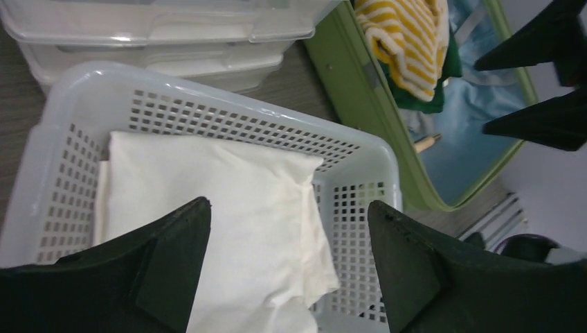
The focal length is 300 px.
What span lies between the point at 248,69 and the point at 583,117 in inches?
12.56

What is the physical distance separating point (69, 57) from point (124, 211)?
137 millimetres

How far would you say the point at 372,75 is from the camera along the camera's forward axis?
1.214 feet

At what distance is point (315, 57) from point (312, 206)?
22.0 cm

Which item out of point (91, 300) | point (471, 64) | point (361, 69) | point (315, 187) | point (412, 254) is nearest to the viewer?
point (91, 300)

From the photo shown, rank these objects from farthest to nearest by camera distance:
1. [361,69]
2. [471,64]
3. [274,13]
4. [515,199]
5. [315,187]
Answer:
[515,199] > [471,64] > [315,187] > [361,69] > [274,13]

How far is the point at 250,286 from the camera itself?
32.8 cm

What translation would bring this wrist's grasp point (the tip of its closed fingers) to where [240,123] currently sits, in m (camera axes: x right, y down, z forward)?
(-0.051, -0.063, 0.153)

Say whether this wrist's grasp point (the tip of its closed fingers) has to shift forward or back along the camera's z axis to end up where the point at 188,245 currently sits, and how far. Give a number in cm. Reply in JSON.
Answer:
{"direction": "back", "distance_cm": 3.4}

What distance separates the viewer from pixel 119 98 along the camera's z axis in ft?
0.81

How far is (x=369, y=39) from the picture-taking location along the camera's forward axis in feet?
1.16

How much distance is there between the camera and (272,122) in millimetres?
302

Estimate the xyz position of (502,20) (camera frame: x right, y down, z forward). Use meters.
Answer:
(0.405, -0.285, 0.571)

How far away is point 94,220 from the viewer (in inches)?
11.22

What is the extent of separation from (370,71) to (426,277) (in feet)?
1.07

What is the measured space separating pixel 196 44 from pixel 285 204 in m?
0.20

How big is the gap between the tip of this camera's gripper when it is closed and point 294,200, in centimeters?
23.3

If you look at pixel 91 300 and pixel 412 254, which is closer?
pixel 91 300

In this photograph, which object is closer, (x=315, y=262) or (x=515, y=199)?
(x=315, y=262)

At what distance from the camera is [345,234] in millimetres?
408

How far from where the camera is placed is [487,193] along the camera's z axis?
25.78 inches

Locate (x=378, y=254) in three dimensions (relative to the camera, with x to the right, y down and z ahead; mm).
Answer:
(37, 38, 130)

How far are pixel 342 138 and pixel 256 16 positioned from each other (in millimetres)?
158

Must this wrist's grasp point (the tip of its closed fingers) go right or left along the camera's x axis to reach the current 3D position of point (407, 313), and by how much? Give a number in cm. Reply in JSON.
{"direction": "right", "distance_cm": 4.0}

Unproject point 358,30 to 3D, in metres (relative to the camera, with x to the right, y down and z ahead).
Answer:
(0.078, -0.166, 0.358)

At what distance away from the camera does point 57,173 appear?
0.691 ft

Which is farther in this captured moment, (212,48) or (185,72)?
(185,72)
